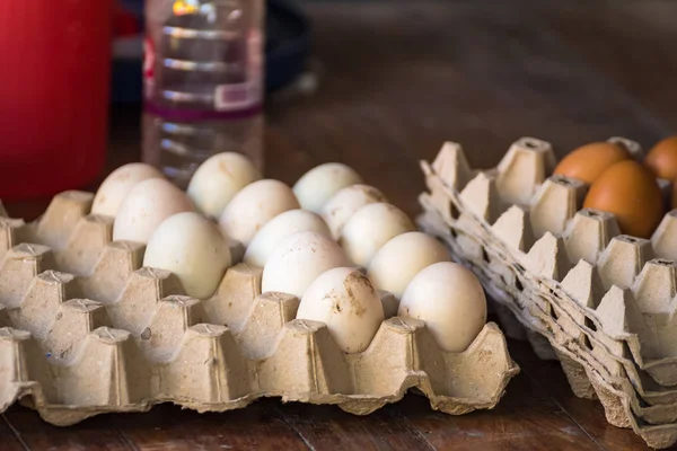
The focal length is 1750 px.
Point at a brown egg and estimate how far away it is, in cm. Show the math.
Position in the image: (629, 197)
Endpoints: (601, 174), (657, 224)
Span in pixels = √((657 − 601)² + (224 − 174)²) = 75 px
Real span ≈ 4.3 cm
Depth = focal length × real span ÷ span in pixels = 1750 × 4.3 ÷ 75 = 100.3 cm
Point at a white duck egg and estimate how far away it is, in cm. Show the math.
Position in the image: (447, 304)
Endpoints: (420, 272), (474, 338)
Span in pixels = √((474 − 420)² + (338 − 272)²) = 85 px
Real span ≈ 4.5 cm
Depth = focal length × real span ÷ span in pixels = 1750 × 4.5 ÷ 85 = 92.6 cm
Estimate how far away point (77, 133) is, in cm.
120.8
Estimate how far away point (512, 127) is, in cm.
147.2
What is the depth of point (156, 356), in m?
0.893
